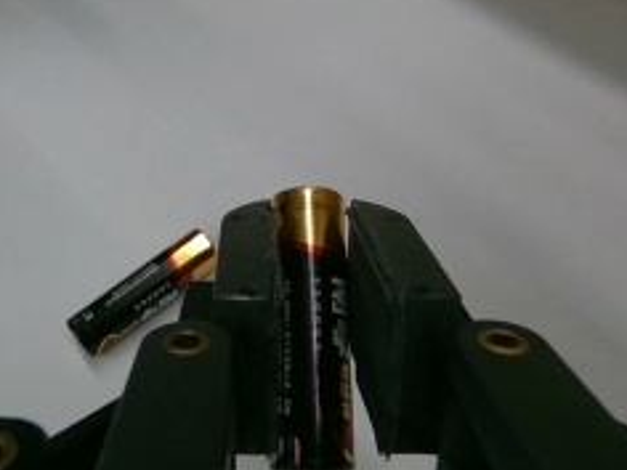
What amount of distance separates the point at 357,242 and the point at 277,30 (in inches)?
6.77

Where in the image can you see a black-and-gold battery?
(312,335)

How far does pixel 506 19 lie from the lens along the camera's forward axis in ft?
0.782

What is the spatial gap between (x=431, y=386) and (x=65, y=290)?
14.3cm

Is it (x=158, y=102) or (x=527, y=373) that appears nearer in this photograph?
(x=527, y=373)

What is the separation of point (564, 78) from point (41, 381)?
0.689 feet

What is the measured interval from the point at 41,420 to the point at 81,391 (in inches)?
0.53

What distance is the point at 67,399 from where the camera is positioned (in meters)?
0.166

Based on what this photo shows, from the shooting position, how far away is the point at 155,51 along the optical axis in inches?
9.36

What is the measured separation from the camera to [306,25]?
0.793ft

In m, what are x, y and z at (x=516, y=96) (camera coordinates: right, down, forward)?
(0.074, -0.051, 0.218)

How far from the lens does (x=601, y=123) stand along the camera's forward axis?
21.1 cm

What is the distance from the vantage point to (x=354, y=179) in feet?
0.663

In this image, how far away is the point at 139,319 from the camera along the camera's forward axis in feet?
0.558

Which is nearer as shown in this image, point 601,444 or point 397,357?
point 601,444

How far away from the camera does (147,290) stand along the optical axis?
170 millimetres

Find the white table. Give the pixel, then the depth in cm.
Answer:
(561,136), 20.8 cm

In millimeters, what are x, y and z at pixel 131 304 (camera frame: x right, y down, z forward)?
(-54, 20, 168)

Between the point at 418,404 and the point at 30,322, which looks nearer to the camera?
the point at 418,404
